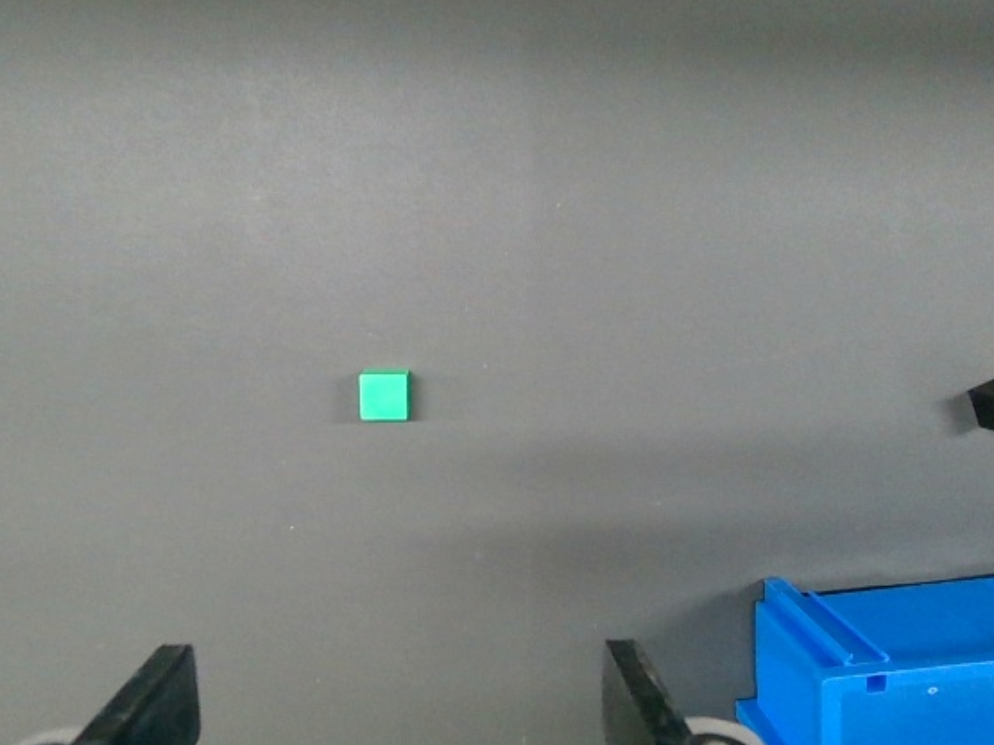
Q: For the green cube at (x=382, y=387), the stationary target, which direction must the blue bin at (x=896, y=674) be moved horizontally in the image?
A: left
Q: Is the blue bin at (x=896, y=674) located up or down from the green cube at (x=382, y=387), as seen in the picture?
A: down
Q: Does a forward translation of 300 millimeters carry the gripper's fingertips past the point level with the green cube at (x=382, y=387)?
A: nope
